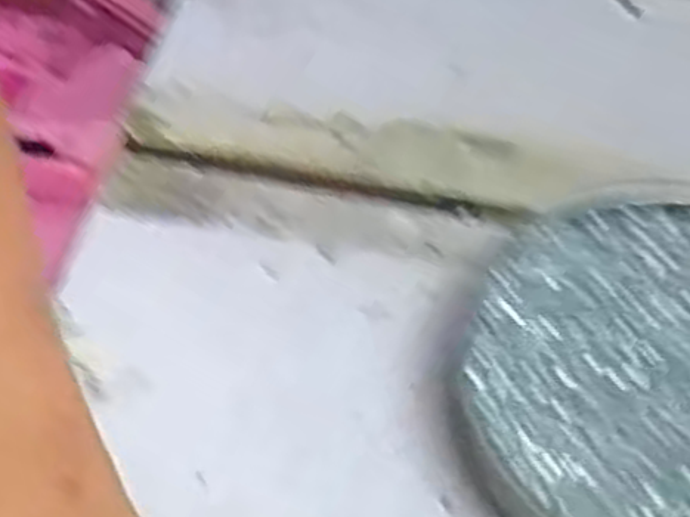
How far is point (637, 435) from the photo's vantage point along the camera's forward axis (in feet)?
1.024

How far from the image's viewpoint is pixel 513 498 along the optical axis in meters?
0.302

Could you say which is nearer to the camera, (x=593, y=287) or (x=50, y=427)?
(x=50, y=427)

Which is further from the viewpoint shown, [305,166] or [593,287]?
[305,166]

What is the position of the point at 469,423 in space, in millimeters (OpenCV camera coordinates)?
(35, 46, 311)

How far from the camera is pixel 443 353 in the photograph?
333 millimetres

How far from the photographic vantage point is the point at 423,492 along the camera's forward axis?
0.310 metres

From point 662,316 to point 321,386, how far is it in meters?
0.103

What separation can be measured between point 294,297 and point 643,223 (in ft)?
0.364

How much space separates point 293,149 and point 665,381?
0.146 meters

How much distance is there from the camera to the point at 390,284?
0.357m

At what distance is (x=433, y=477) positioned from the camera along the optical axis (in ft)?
1.025

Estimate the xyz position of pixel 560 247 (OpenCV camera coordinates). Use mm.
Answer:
(66, -3, 348)

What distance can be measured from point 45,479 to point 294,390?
0.482ft

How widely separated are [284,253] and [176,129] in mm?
61

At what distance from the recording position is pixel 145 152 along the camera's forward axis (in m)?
0.387

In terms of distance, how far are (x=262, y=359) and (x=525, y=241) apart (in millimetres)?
89

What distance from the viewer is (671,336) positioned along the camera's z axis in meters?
0.331

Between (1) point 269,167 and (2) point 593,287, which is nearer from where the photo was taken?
(2) point 593,287

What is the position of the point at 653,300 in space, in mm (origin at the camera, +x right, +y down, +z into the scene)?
(91, 13, 337)

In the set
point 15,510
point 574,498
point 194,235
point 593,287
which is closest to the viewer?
point 15,510

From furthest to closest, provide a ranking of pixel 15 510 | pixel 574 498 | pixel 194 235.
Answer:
pixel 194 235 > pixel 574 498 > pixel 15 510

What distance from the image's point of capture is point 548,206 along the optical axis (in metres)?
0.369
